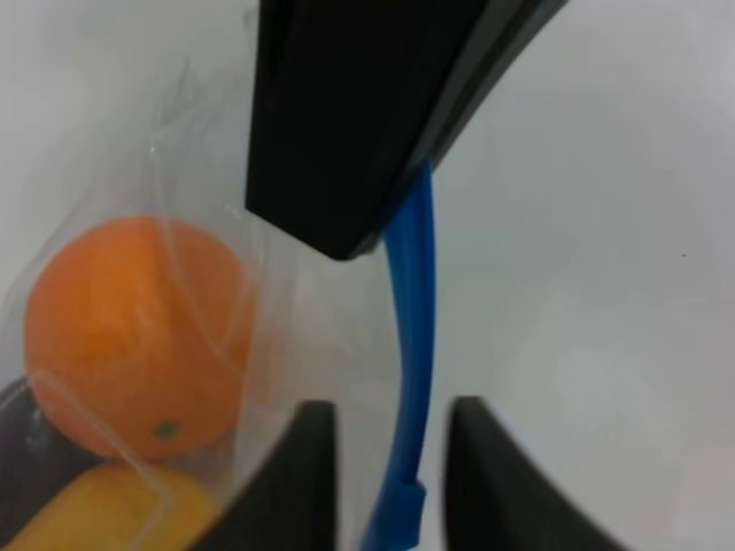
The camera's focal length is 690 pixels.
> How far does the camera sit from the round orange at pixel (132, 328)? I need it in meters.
0.213m
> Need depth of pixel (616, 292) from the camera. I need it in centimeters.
21.8cm
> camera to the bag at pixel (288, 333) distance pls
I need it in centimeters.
24.7cm
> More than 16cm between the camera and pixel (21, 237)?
yes
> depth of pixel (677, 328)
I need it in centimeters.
20.9cm
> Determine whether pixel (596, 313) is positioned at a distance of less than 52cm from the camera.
yes
